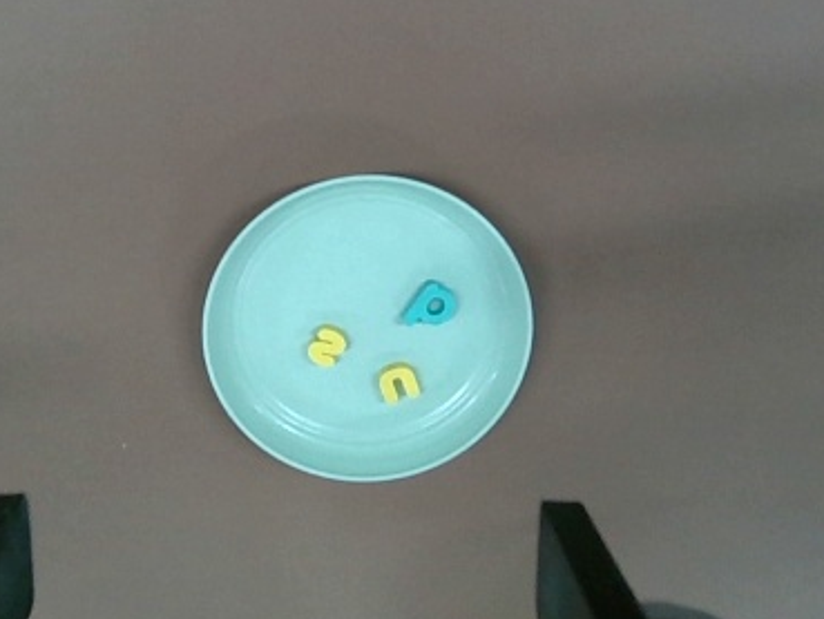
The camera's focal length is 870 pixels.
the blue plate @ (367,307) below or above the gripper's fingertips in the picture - Above.
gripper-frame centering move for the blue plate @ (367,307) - 1.0 in right, 1.8 in down.
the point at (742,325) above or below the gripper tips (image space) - Above.
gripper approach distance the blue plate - 14.6 in.
